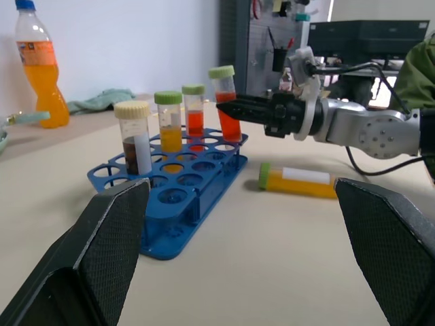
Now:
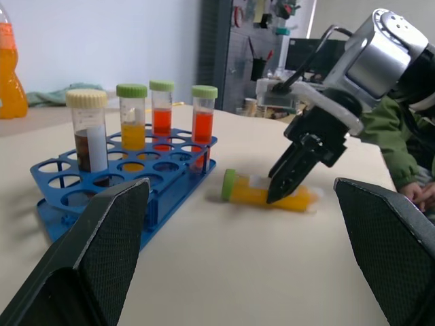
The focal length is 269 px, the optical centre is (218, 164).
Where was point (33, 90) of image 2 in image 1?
[72, 99]
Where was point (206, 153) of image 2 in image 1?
[239, 150]
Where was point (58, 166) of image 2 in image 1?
[108, 170]
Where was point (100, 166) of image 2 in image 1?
[146, 169]
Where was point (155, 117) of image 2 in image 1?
[188, 119]
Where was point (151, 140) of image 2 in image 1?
[186, 141]
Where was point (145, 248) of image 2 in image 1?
[190, 241]
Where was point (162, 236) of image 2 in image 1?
[205, 229]
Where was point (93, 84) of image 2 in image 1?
[123, 89]
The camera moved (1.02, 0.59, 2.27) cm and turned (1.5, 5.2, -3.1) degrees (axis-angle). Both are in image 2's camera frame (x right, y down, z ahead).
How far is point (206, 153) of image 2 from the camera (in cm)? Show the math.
Same point in image 1: (239, 150)
Lens distortion: small
With the camera's turn undone = (239, 150) rotated by (-1.5, -5.2, 3.1) degrees = (215, 158)
Parallax in x = 215 - 206 = 9 px, too small to triangulate
Depth ≈ 36.8 cm
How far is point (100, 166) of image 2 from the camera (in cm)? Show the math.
Same point in image 1: (146, 169)
Lens distortion: small
With the camera's turn undone = (146, 169) rotated by (-1.5, -5.2, 3.1) degrees = (119, 172)
Parallax in x = 119 - 100 = 19 px
Pixels from centre = 119 - 218 = -99 px
Depth = (focal length * move right - pixels from centre * move ahead) / parallax = (269 * 1.02 - (-99) * 2.27) / 19 = (274.38 - (-224.73)) / 19 = 499.11 / 19 = 26.3 cm
